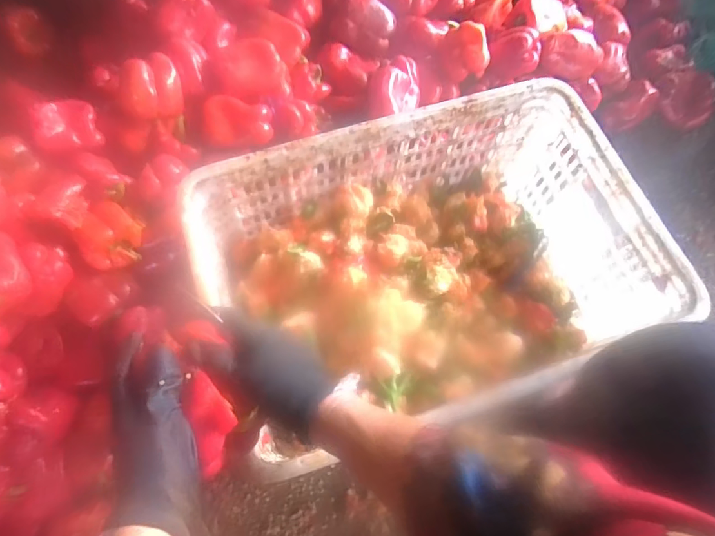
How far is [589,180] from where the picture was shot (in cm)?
59.4

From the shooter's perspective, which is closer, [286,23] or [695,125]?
[286,23]

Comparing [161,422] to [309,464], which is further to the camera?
[309,464]

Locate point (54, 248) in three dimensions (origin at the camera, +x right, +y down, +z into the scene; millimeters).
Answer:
(-396, -25, 580)

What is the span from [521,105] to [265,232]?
0.396 metres

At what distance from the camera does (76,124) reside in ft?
2.103

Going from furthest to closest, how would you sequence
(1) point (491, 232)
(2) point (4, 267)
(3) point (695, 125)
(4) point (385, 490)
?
(3) point (695, 125) > (1) point (491, 232) > (2) point (4, 267) > (4) point (385, 490)

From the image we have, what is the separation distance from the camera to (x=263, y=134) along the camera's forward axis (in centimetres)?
71.4

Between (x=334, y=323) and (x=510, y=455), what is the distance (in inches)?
12.76

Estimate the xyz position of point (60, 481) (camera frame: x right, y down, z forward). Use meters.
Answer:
(-0.400, 0.287, 0.597)

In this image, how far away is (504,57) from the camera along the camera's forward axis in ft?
2.863

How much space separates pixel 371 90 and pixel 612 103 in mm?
462

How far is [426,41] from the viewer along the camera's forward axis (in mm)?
851

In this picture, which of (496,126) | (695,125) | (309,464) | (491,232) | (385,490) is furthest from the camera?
(695,125)

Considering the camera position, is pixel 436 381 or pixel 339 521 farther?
pixel 339 521

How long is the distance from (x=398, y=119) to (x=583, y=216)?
289 millimetres

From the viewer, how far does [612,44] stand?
3.052ft

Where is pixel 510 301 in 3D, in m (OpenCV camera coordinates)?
(0.218, 0.048, 0.656)

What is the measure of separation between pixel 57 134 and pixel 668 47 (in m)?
1.151

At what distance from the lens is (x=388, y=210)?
648 millimetres

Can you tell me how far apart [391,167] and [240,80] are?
0.296m

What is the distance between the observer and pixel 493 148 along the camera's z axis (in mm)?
704

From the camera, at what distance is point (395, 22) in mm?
857
